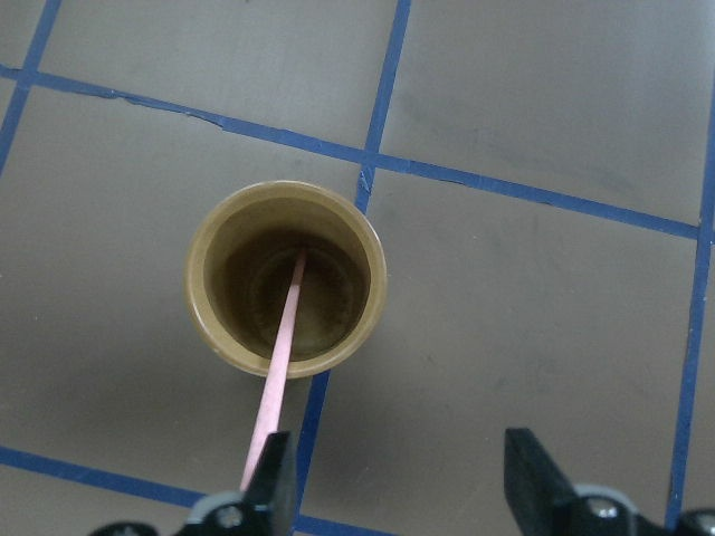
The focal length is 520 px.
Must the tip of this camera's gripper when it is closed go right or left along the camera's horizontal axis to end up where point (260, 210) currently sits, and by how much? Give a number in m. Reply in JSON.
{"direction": "left", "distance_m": 0.056}

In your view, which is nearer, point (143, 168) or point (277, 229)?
point (277, 229)

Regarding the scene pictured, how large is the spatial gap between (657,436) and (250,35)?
0.386 meters

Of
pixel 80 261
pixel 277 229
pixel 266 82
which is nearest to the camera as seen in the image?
pixel 277 229

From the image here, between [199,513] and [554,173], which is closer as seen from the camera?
[199,513]

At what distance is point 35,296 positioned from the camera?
1.079 ft

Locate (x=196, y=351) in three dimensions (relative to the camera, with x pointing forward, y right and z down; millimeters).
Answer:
(329, -107, 55)

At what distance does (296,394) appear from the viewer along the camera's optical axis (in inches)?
12.89

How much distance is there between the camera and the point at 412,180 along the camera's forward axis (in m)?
0.353

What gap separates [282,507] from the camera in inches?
5.03

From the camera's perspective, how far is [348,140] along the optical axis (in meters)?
0.355

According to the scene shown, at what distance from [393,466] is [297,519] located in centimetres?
6.7

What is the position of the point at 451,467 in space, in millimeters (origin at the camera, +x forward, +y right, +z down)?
(326, 55, 128)

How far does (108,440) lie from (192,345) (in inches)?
2.98

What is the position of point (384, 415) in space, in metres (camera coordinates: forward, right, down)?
(0.329, 0.013, 0.096)

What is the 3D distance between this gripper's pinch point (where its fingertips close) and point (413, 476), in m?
0.181

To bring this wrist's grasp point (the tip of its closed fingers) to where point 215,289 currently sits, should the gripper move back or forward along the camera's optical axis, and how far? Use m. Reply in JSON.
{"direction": "forward", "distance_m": 0.071}

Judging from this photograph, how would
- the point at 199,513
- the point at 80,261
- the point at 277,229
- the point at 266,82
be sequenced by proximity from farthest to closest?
the point at 266,82 > the point at 80,261 > the point at 199,513 > the point at 277,229

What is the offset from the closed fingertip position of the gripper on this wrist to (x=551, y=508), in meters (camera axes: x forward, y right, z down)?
(-0.043, 0.031, -0.005)

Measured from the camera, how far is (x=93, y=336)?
0.327 m

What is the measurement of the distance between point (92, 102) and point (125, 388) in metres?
0.193

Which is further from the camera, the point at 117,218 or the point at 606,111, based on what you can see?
the point at 606,111

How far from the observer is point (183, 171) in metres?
0.346

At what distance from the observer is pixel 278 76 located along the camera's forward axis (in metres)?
0.359

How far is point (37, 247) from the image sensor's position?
334mm

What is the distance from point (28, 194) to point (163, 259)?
10.0cm

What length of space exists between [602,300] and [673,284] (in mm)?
52
